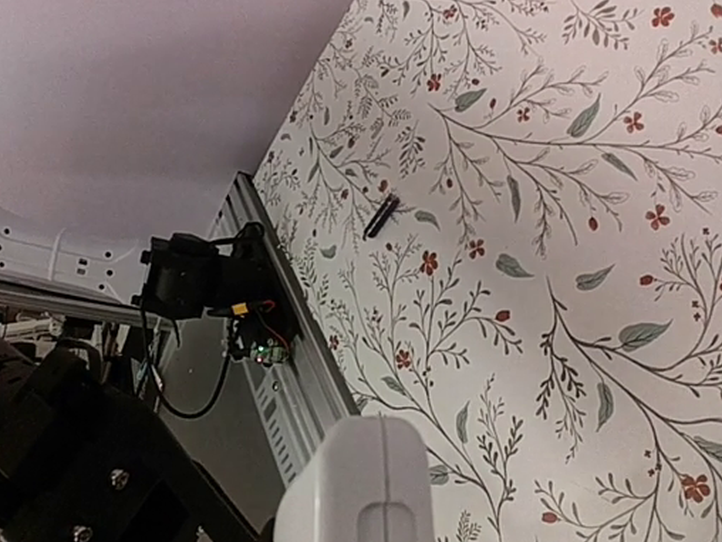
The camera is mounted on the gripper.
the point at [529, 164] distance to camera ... 31 cm
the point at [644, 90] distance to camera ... 25 cm
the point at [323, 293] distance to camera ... 48 cm
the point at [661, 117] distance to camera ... 24 cm
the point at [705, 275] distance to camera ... 21 cm
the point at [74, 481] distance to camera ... 12 cm
